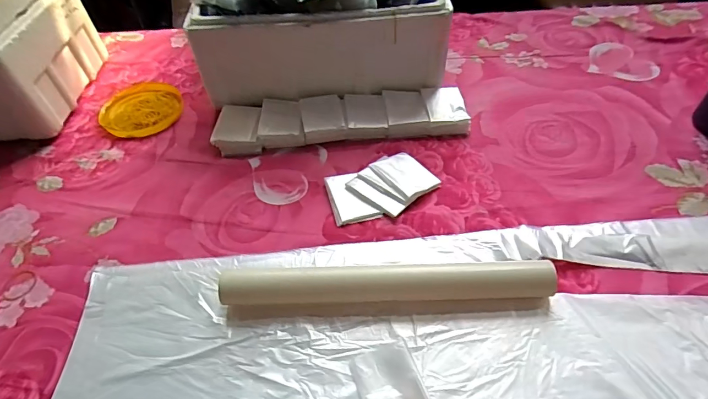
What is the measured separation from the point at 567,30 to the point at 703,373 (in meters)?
0.650

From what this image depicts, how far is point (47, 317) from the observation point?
465 millimetres

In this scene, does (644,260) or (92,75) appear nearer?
(644,260)

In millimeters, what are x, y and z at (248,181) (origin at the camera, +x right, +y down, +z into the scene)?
(-154, -26, 591)

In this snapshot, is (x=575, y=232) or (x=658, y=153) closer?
(x=575, y=232)

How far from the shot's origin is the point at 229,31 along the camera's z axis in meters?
0.587

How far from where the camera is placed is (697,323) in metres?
0.416

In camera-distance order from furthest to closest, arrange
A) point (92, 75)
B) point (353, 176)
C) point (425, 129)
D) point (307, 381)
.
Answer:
point (92, 75) > point (425, 129) > point (353, 176) > point (307, 381)

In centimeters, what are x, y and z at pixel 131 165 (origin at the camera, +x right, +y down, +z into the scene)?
(-34.1, -5.2, 62.4)

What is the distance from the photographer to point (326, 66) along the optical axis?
635 mm

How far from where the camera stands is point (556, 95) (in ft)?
2.201

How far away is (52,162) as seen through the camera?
0.630 metres

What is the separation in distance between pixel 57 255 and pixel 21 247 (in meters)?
0.058

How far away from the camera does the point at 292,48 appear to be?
0.611 meters

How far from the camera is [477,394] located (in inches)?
15.30

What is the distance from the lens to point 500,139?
62.0 centimetres

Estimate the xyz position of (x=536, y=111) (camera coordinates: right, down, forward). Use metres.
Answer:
(0.292, -0.140, 0.651)

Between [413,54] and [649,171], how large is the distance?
1.214 feet

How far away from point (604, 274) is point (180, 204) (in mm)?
543

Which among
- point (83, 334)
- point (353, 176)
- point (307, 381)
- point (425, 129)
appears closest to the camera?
point (307, 381)

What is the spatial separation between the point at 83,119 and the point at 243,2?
1.153 feet

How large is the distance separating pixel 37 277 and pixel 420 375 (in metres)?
0.475

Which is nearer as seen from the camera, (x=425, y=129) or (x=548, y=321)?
(x=548, y=321)
